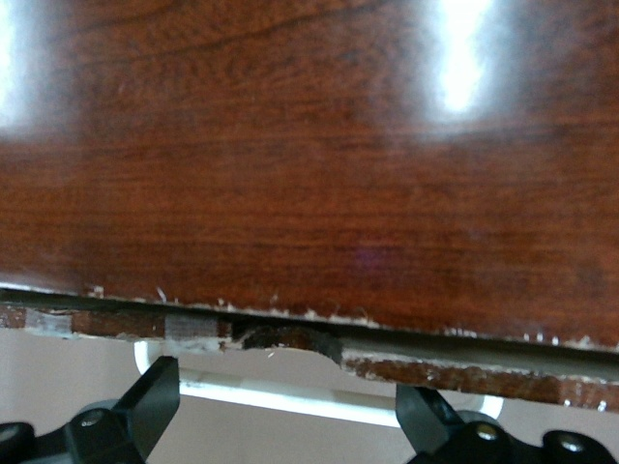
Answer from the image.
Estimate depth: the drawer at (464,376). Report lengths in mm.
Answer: Approx. 101 mm.
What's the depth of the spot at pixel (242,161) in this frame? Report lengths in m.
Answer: Approx. 0.111 m.
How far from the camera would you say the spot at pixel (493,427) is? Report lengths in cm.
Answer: Approx. 10.5 cm.
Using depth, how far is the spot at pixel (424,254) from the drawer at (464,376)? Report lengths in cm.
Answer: Approx. 3.5 cm.
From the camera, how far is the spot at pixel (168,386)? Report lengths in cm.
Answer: Approx. 14.0 cm.
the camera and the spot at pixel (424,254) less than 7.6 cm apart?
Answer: No.
